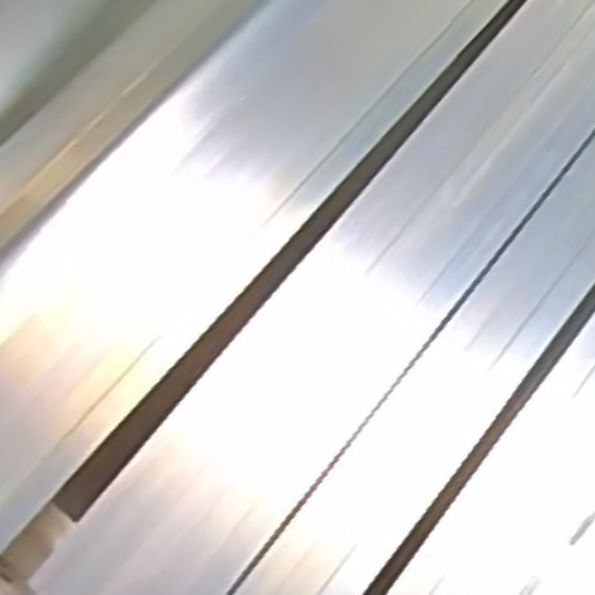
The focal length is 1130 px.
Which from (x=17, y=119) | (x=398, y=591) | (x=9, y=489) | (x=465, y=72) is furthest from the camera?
(x=17, y=119)

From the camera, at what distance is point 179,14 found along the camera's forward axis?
0.897 metres

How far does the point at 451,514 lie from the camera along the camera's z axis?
0.644 m

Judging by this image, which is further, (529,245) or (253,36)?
(253,36)

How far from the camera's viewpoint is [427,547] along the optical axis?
2.090 ft

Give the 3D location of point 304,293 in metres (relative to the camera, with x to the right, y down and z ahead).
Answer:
(0.005, -0.002, 0.726)

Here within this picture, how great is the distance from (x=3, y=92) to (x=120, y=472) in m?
0.329

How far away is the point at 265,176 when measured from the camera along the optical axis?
766 mm

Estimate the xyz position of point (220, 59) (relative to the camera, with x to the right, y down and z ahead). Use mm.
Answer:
(-57, -180, 878)

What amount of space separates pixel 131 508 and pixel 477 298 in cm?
24.7

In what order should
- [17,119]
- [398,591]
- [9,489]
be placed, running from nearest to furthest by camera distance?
[398,591] → [9,489] → [17,119]

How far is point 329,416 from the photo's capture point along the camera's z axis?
0.685 m

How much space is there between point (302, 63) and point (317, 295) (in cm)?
19.3

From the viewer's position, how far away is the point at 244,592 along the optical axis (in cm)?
64.3

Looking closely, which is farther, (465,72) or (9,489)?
(465,72)

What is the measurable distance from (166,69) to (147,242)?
17.5 centimetres

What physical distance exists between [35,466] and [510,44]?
423 millimetres

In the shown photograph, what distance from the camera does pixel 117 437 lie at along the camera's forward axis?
2.292 ft

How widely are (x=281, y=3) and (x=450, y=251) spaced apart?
0.292m

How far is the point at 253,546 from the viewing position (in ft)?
2.154

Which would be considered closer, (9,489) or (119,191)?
(9,489)

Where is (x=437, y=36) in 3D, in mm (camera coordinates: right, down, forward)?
(99, -183, 798)

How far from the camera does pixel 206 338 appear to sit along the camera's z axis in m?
0.718
